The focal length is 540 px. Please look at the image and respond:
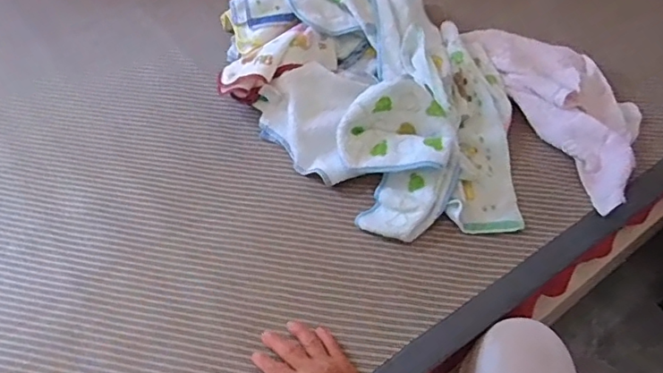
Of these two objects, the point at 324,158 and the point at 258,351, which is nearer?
the point at 258,351

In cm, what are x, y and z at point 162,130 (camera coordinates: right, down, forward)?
(-27.2, -9.0, 87.3)

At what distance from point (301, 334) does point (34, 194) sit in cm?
46.3

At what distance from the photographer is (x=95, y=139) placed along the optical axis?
33.56 inches

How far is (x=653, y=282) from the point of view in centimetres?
112.2

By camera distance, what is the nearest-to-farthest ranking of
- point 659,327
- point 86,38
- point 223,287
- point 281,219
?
point 223,287
point 281,219
point 86,38
point 659,327

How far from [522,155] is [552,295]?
0.217 metres

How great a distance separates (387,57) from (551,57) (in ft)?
0.997

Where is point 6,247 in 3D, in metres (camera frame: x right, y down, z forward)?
(-0.448, 0.084, 0.747)

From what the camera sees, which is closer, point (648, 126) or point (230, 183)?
point (230, 183)

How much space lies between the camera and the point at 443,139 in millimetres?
758

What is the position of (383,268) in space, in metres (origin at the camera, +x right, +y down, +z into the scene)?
(0.069, 0.109, 0.708)

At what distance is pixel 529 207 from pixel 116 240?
22.99 inches

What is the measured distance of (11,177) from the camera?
81.6 centimetres

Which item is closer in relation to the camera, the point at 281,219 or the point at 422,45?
the point at 281,219

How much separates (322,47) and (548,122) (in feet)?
1.286

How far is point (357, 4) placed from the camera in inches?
36.95

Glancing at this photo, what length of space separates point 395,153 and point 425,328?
247mm

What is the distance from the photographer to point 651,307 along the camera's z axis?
45.04 inches

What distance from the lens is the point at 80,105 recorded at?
0.891 m

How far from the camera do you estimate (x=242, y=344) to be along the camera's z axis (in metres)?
0.641

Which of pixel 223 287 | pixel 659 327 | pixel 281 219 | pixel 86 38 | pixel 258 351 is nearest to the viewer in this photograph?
pixel 258 351

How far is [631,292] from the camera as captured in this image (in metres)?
1.145
